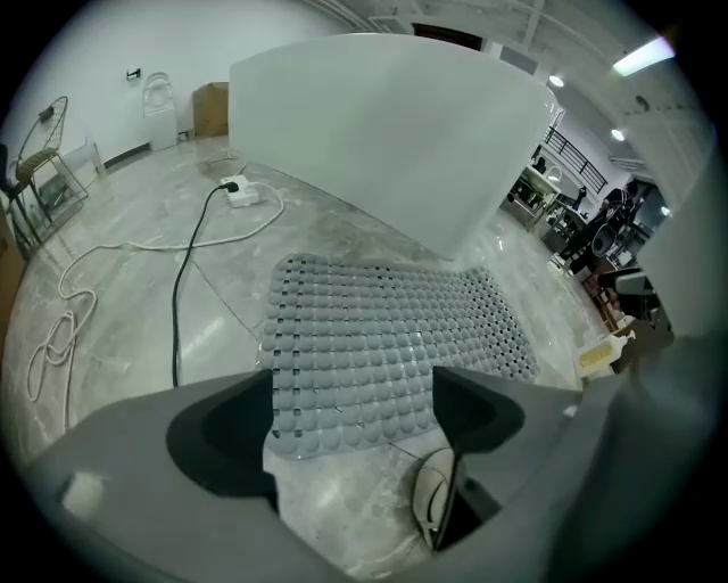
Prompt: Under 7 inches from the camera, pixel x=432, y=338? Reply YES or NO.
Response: NO

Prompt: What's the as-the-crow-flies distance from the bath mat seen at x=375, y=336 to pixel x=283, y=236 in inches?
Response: 12.9 inches

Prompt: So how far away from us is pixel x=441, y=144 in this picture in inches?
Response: 13.3 inches

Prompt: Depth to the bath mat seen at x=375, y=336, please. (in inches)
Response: 11.8 inches

